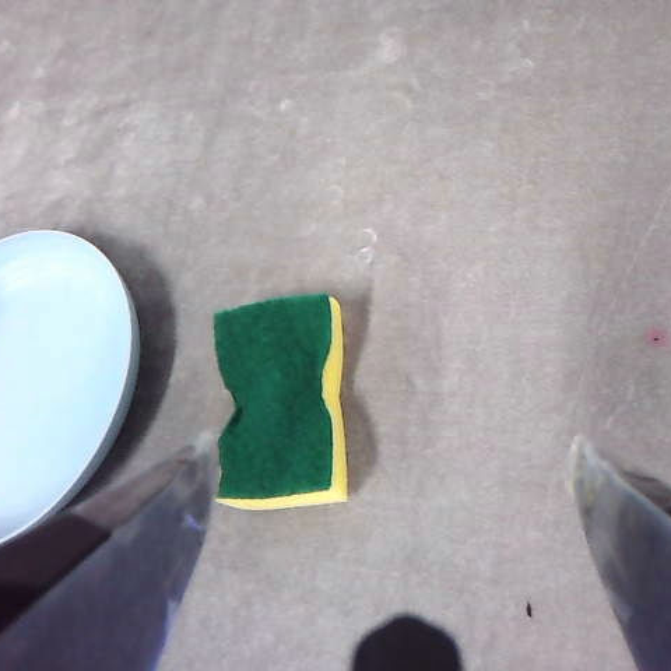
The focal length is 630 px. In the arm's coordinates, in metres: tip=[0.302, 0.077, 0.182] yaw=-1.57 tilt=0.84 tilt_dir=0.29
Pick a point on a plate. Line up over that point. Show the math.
Plate: pixel (23, 393)
Where the gripper would land: (508, 543)
Offset right in the picture: about -0.294 m
Offset up in the picture: about 0.096 m
Picture right, in the arm's axes = (cos(yaw), sin(yaw)) = (cos(-1.57), sin(-1.57)) = (0.001, -1.000)
Picture up, in the arm's axes = (-sin(yaw), cos(yaw)) = (1.000, 0.001)
Move = offset right * picture right + offset up * picture up = -0.294 * (0.001, -1.000) + 0.096 * (1.000, 0.001) = (0.096, 0.294) m
Goal = tip + move = (0.302, 0.077) + (0.096, 0.294) = (0.398, 0.371) m
Distance to move = sqrt(0.096^2 + 0.294^2) = 0.309 m
Already lined up (within 0.02 m)? 0.309 >= 0.02, so no
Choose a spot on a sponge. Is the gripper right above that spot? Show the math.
Sponge: pixel (277, 399)
Where the gripper would land: (508, 543)
Offset right in the picture: about -0.102 m
Offset up in the picture: about 0.065 m
Picture right, in the arm's axes = (cos(yaw), sin(yaw)) = (cos(-1.57), sin(-1.57)) = (0.001, -1.000)
Picture up, in the arm's axes = (-sin(yaw), cos(yaw)) = (1.000, 0.001)
Move = offset right * picture right + offset up * picture up = -0.102 * (0.001, -1.000) + 0.065 * (1.000, 0.001) = (0.065, 0.102) m
Goal = tip + move = (0.302, 0.077) + (0.065, 0.102) = (0.367, 0.179) m
Distance to move = sqrt(0.065^2 + 0.102^2) = 0.121 m
Lined up (within 0.02 m)? 0.121 >= 0.02, so no
